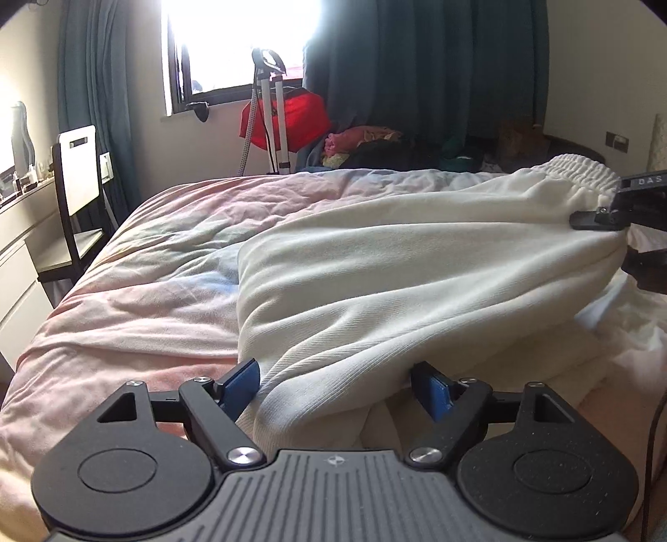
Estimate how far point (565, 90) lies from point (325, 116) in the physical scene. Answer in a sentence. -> The distance separating point (325, 116) and point (565, 90) is roughly 1.58 m.
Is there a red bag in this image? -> yep
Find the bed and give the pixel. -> (167, 259)
